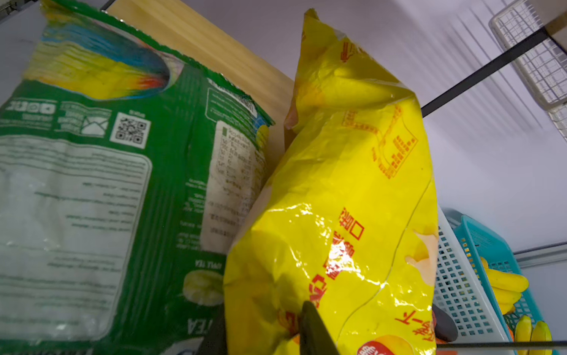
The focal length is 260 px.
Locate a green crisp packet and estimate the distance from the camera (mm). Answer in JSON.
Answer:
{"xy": [69, 183], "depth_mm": 84}

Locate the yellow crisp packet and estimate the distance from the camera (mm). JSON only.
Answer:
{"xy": [346, 203], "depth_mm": 115}

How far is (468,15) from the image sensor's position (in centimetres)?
33.1

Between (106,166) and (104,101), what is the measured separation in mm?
26

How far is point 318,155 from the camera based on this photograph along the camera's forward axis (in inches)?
4.39

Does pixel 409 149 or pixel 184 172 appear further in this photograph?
pixel 409 149

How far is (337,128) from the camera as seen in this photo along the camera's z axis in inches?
4.72

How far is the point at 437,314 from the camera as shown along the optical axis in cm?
46.4

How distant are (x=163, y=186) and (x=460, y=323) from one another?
611 mm

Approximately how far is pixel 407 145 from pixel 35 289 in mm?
162

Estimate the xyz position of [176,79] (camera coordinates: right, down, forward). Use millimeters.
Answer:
(-51, -43, 117)

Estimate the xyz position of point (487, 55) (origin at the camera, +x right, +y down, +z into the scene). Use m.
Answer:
(0.282, -0.158, 0.366)

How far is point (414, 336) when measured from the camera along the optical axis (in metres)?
0.149

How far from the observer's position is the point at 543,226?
2.153 ft

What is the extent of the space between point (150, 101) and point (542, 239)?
3.146 ft

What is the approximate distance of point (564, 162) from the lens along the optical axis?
1.623ft

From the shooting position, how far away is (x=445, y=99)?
26.9cm

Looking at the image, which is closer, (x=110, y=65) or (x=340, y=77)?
(x=110, y=65)

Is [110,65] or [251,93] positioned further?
[251,93]
